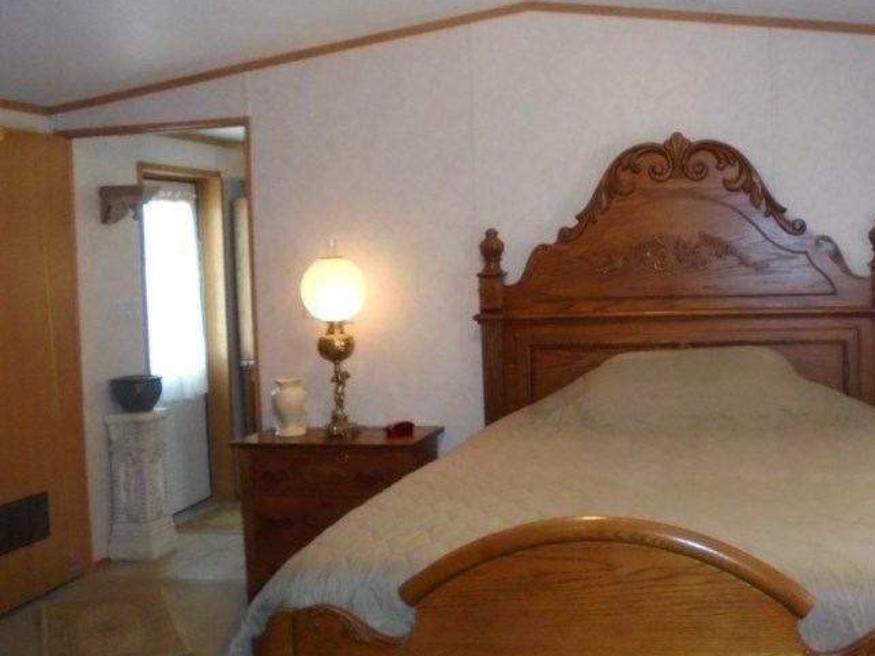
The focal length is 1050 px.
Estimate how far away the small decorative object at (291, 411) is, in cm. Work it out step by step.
Edge pixels: (287, 377), (290, 437)
Real size ≈ 24.7 cm
Size in pixels = √((290 − 287)² + (437 − 377)²) = 60 px
Distance = focal length × real size ÷ size in pixels = 1050 × 24.7 ÷ 60 = 432.2 cm
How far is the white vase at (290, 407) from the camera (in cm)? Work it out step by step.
Edge pixels: (287, 377), (289, 437)
Real size ≈ 25.1 cm
Size in pixels = √((289 − 287)² + (437 − 377)²) = 60 px
Distance = focal length × real size ÷ size in pixels = 1050 × 25.1 ÷ 60 = 439.2 cm
